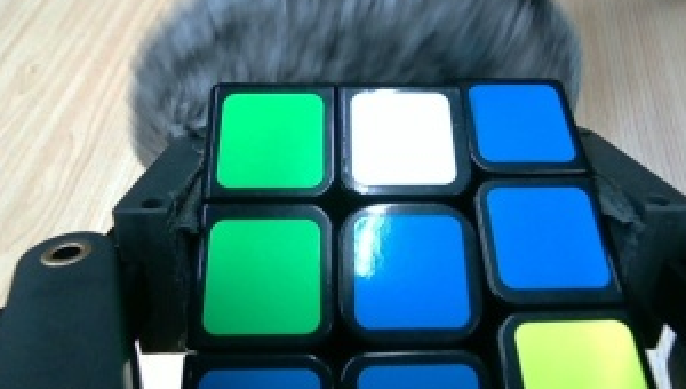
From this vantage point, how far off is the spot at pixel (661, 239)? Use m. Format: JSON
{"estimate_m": 0.075}
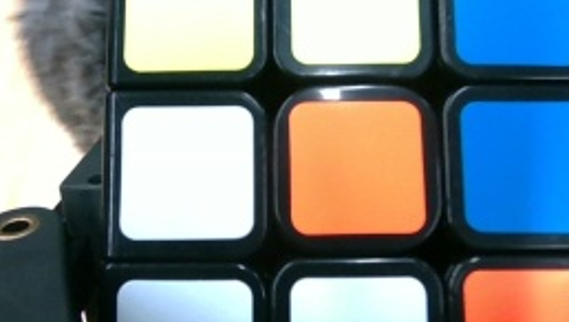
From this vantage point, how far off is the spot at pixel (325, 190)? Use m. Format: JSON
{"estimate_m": 0.068}
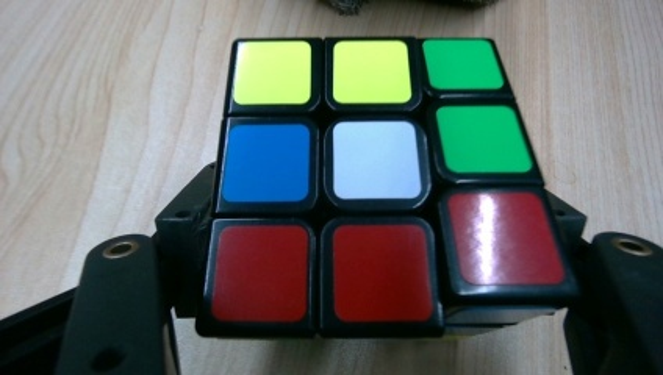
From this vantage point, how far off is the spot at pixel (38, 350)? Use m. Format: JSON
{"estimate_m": 0.061}
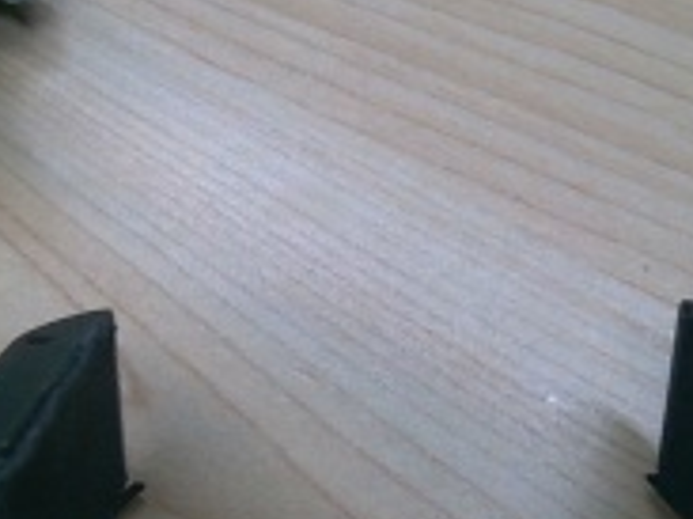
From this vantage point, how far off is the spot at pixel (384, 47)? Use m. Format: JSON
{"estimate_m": 0.148}
